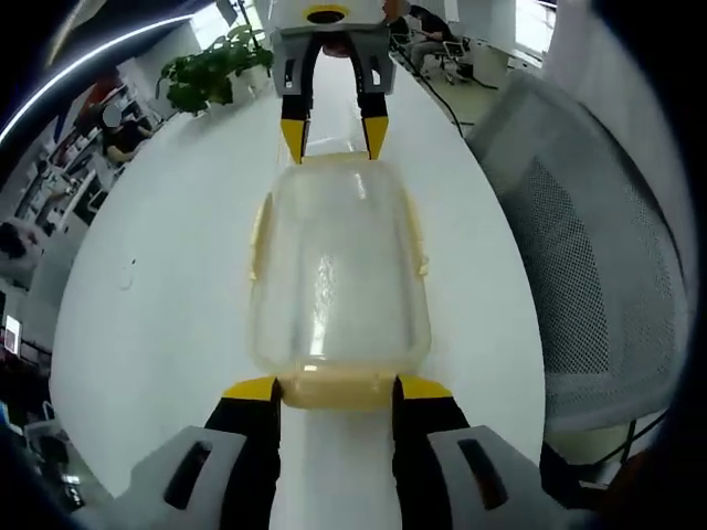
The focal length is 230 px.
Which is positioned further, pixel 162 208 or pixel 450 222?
pixel 162 208

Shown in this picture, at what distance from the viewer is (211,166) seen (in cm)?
38.6

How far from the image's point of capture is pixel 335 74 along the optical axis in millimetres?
572

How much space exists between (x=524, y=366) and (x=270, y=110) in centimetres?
68.5

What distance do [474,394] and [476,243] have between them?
156mm

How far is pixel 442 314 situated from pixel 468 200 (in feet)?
0.504

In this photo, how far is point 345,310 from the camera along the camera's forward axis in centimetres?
17.0

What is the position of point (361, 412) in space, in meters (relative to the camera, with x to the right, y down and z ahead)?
(0.013, 0.121, 0.170)

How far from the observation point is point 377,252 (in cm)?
17.9

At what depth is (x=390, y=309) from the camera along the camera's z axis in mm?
169

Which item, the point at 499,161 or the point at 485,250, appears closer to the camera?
the point at 485,250

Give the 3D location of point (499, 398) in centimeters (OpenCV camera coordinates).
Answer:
(13.8, 11.7, 15.3)

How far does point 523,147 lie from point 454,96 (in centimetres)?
273.9

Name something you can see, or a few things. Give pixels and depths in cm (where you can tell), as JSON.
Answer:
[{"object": "white table", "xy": [154, 288], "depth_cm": 26.3}, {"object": "clear plastic food container", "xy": [337, 271]}, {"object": "yellow latch", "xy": [334, 391], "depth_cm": 10.8}, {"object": "side latches", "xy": [419, 237]}]

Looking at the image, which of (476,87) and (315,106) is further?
(476,87)

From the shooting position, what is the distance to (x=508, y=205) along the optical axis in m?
0.291

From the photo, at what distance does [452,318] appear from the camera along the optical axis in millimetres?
196

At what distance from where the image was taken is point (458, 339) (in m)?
0.187
